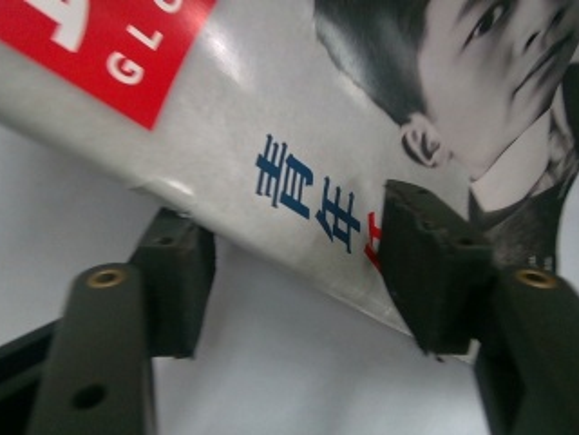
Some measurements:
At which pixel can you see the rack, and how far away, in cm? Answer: not in this picture
